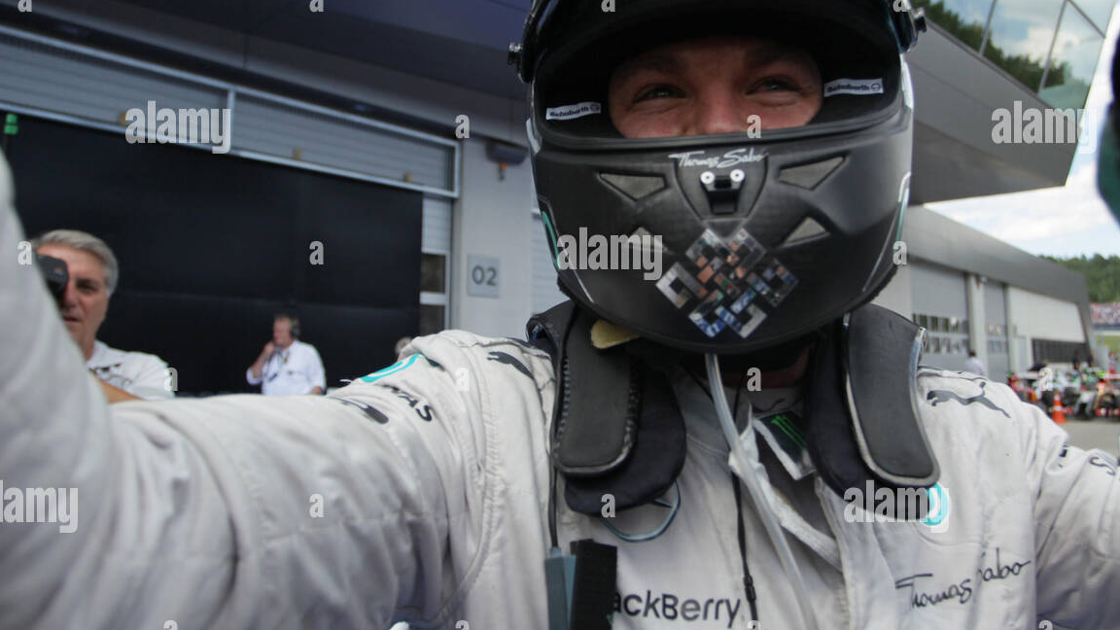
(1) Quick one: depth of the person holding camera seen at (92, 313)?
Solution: ~199.7 cm
